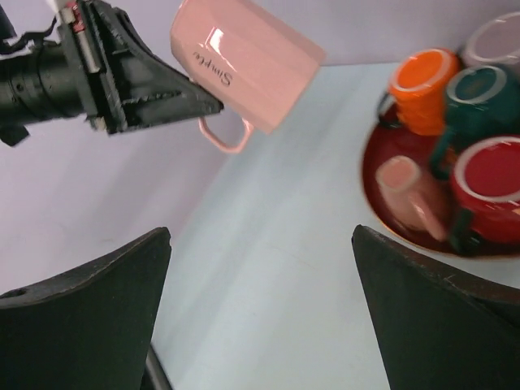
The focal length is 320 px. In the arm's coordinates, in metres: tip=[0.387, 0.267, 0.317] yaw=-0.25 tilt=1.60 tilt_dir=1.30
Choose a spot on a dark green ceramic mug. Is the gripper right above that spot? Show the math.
Dark green ceramic mug: pixel (483, 93)
Spot straight below the gripper: (439, 353)
Offset right in the picture ≈ 0.143 m
Offset up in the picture ≈ 0.186 m
Picture right, in the arm's axes = (cos(yaw), sin(yaw)) = (cos(-0.25), sin(-0.25)) = (0.969, -0.247)
Picture up, in the arm's axes = (-sin(yaw), cos(yaw)) = (0.247, 0.969)
Move = offset right × picture right + offset up × picture up = 0.143 × (0.969, -0.247) + 0.186 × (0.247, 0.969) = (0.185, 0.145) m
Target = tip + move = (0.387, 0.267) + (0.185, 0.145) = (0.572, 0.412) m
Length of the move = √(0.185² + 0.145²) = 0.235 m
Lined up (within 0.02 m)? 0.235 ≥ 0.02, so no
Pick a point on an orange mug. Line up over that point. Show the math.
Orange mug: pixel (418, 84)
Spot straight below the gripper: (439, 353)
Offset right in the picture ≈ 0.103 m (measured in the arm's xy plane; from this camera angle, the point appears left of the landing spot)
Offset up in the picture ≈ 0.284 m
Picture right, in the arm's axes = (cos(yaw), sin(yaw)) = (cos(-0.25), sin(-0.25)) = (0.969, -0.247)
Picture up, in the arm's axes = (-sin(yaw), cos(yaw)) = (0.247, 0.969)
Move = offset right × picture right + offset up × picture up = 0.103 × (0.969, -0.247) + 0.284 × (0.247, 0.969) = (0.170, 0.250) m
Target = tip + move = (0.387, 0.267) + (0.170, 0.250) = (0.557, 0.517) m
Length of the move = √(0.170² + 0.250²) = 0.302 m
Lined up already (within 0.02 m)? 0.302 ≥ 0.02, so no
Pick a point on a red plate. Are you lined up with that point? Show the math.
Red plate: pixel (387, 142)
Spot straight below the gripper: (439, 353)
Offset right in the picture ≈ 0.031 m (measured in the arm's xy plane; from this camera angle, the point appears left of the landing spot)
Offset up in the picture ≈ 0.301 m
Picture right, in the arm's axes = (cos(yaw), sin(yaw)) = (cos(-0.25), sin(-0.25)) = (0.969, -0.247)
Picture up, in the arm's axes = (-sin(yaw), cos(yaw)) = (0.247, 0.969)
Move = offset right × picture right + offset up × picture up = 0.031 × (0.969, -0.247) + 0.301 × (0.247, 0.969) = (0.104, 0.284) m
Target = tip + move = (0.387, 0.267) + (0.104, 0.284) = (0.491, 0.551) m
Length of the move = √(0.104² + 0.284²) = 0.302 m
Lined up (within 0.02 m)? 0.302 ≥ 0.02, so no
